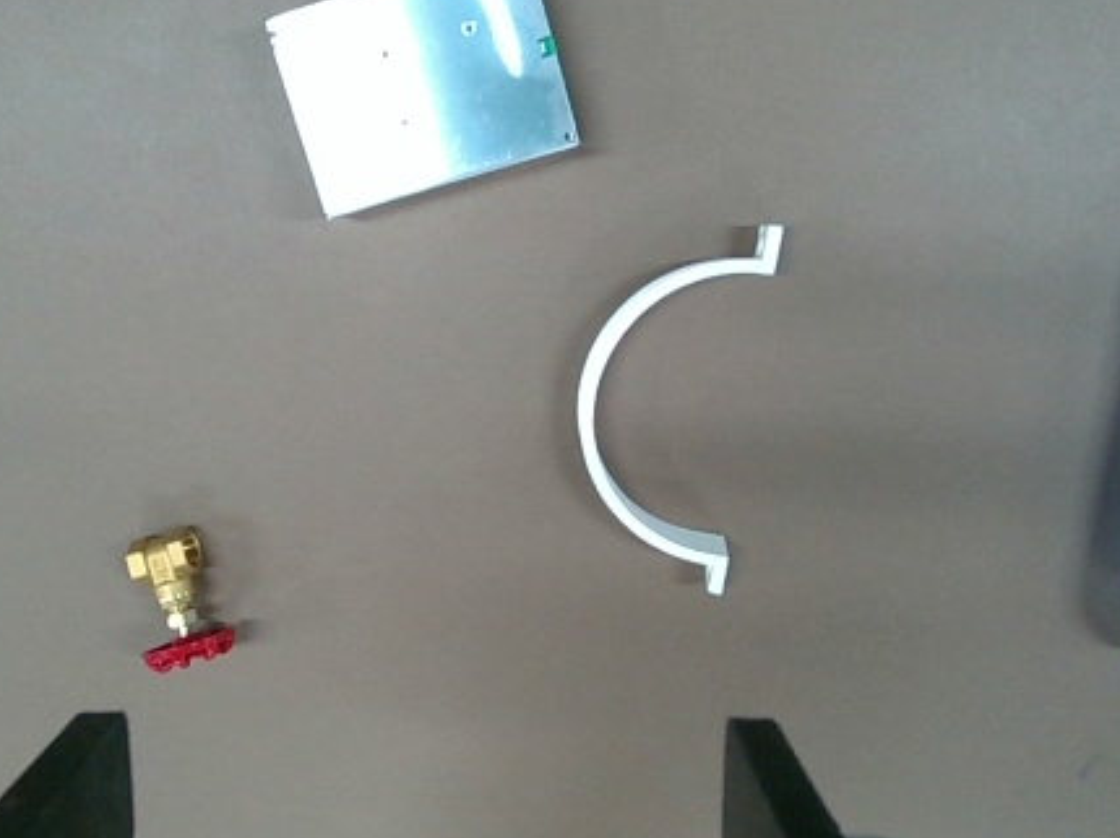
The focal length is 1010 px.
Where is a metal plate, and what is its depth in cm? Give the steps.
Pixel: (425, 74)
Endpoints: (294, 119), (554, 41)
Size in pixels = sqrt((554 - 294)**2 + (119 - 41)**2) = 271 px
True size ~ 13.1 cm
Depth = focal length * true size / size in pixels = 1010 * 13.1 / 271 = 48.8 cm
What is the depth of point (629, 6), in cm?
51.2
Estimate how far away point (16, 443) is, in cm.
57.1
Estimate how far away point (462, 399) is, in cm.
55.7
